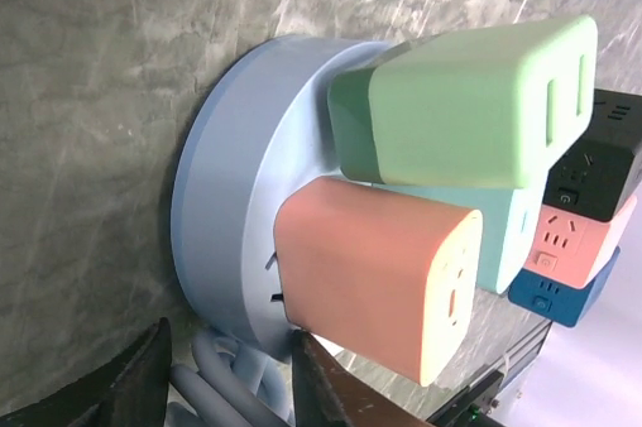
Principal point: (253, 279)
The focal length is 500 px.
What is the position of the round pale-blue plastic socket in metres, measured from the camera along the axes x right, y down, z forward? (-0.006, -0.016, 0.123)
